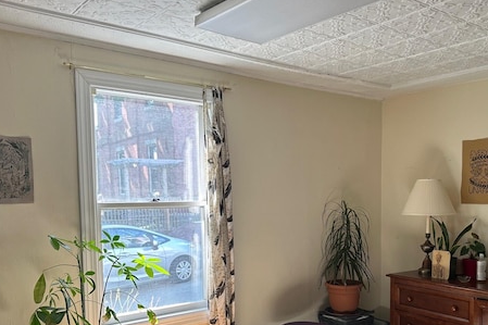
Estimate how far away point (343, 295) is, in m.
3.975
